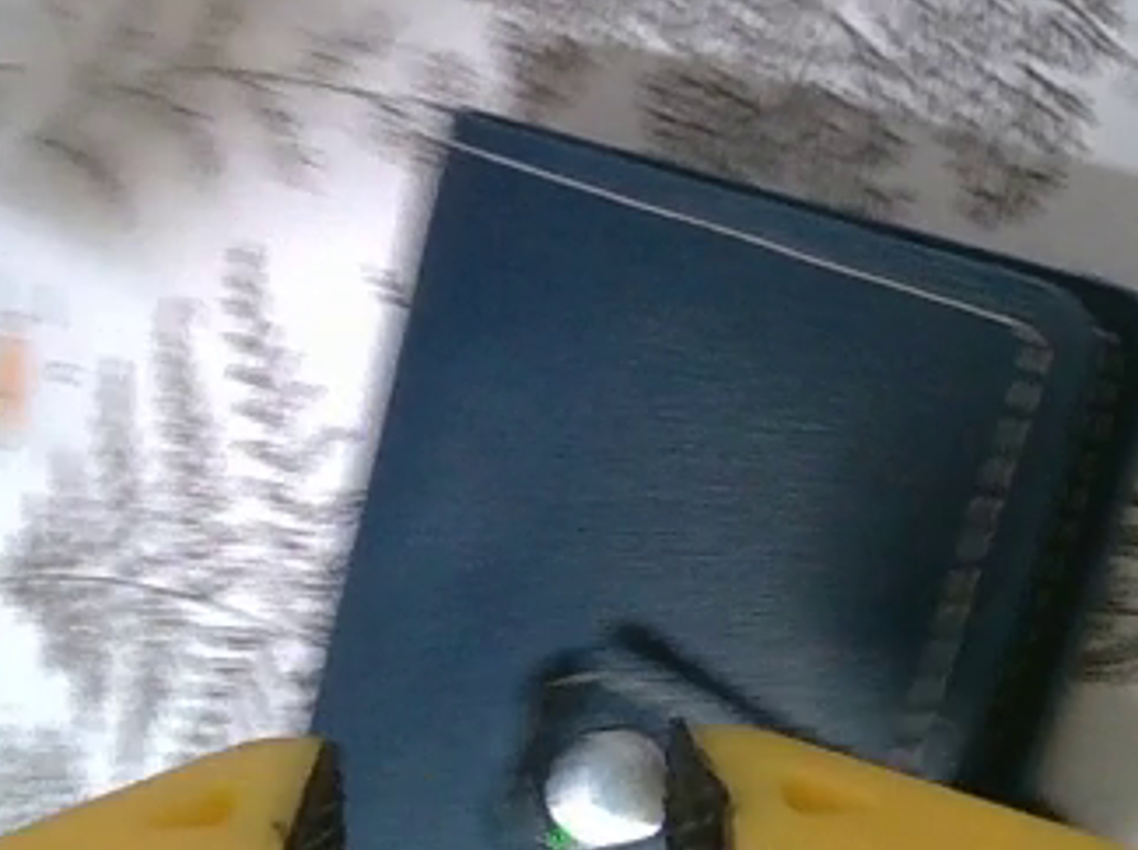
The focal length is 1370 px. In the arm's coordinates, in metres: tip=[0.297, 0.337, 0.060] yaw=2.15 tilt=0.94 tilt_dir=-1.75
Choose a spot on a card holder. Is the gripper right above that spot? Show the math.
Card holder: pixel (730, 452)
Spot straight below the gripper: (751, 735)
Gap right in the image ≈ 0.000 m
Gap up in the image ≈ 0.023 m
Image right, in the arm's axes = (cos(yaw), sin(yaw)) = (cos(2.15), sin(2.15)) = (-0.547, 0.837)
Image up, in the arm's axes = (-sin(yaw), cos(yaw)) = (-0.837, -0.547)
Move = gap right * image right + gap up * image up = 0.000 * (-0.547, 0.837) + 0.023 * (-0.837, -0.547) = (-0.019, -0.013) m
Goal = tip + move = (0.297, 0.337) + (-0.019, -0.013) = (0.278, 0.324) m
Distance to move = sqrt((-0.019)^2 + (-0.013)^2) = 0.023 m
Lined up (within 0.02 m)? 0.023 >= 0.02, so no
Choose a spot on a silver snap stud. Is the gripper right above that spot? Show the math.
Silver snap stud: pixel (600, 781)
Spot straight below the gripper: (751, 735)
Gap right in the image ≈ -0.014 m
Gap up in the image ≈ -0.005 m
Image right, in the arm's axes = (cos(yaw), sin(yaw)) = (cos(2.15), sin(2.15)) = (-0.547, 0.837)
Image up, in the arm's axes = (-sin(yaw), cos(yaw)) = (-0.837, -0.547)
Move = gap right * image right + gap up * image up = -0.014 * (-0.547, 0.837) + (-0.005) * (-0.837, -0.547) = (0.012, -0.009) m
Goal = tip + move = (0.297, 0.337) + (0.012, -0.009) = (0.309, 0.328) m
Distance to move = sqrt(0.012^2 + (-0.009)^2) = 0.015 m
Lined up (within 0.02 m)? 0.015 < 0.02, so yes
